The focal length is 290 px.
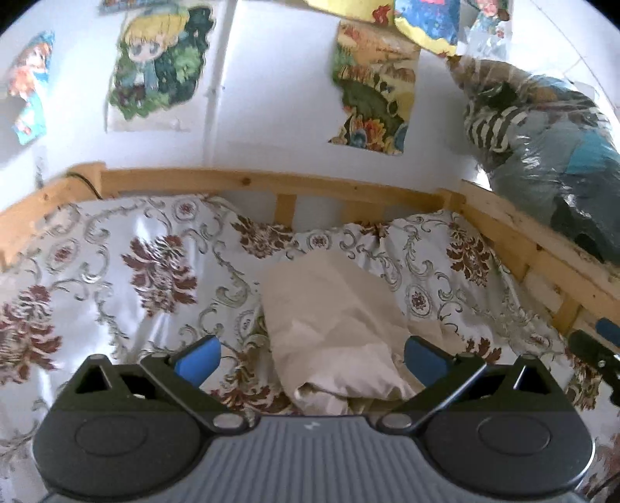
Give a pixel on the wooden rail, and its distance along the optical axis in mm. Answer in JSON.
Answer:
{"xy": [271, 182], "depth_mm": 678}

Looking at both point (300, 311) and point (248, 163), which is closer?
point (300, 311)

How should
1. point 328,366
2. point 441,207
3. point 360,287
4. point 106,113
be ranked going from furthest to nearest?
1. point 441,207
2. point 106,113
3. point 360,287
4. point 328,366

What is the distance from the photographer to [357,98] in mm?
678

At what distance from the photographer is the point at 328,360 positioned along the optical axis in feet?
1.009

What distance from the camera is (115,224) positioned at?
43.6 cm

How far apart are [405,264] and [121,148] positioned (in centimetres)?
77.7

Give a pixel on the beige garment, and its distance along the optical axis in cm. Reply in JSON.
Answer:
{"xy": [329, 328], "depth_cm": 37.3}

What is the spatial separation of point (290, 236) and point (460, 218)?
0.473 m

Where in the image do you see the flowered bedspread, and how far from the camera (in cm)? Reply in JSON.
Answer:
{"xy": [116, 271], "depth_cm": 38.8}

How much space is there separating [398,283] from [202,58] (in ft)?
2.366

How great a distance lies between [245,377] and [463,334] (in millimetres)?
409

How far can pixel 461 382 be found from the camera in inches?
2.90

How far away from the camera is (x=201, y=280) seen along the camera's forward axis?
1.677 feet

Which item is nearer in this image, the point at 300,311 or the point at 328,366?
the point at 328,366

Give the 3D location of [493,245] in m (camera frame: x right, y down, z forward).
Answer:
(0.500, -0.063, 0.681)

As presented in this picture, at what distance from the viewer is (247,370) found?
381 millimetres

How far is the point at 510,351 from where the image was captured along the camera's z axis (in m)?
0.427

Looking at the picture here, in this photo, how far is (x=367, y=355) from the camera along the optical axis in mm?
328

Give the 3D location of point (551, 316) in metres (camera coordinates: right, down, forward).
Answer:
(0.564, 0.116, 0.500)
